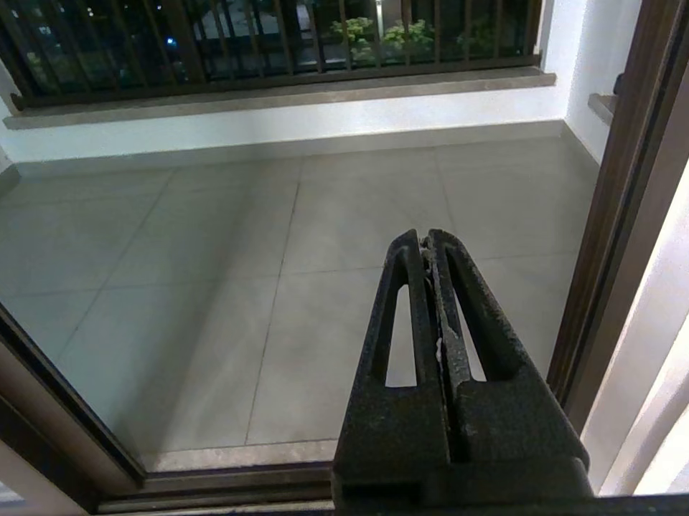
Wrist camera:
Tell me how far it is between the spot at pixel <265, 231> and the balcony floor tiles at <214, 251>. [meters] 0.19
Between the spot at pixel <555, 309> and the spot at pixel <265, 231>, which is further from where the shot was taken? spot at pixel <265, 231>
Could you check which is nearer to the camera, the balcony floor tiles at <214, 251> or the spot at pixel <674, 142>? spot at pixel <674, 142>
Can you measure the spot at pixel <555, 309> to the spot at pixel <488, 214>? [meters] 0.46
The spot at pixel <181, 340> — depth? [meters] 1.40
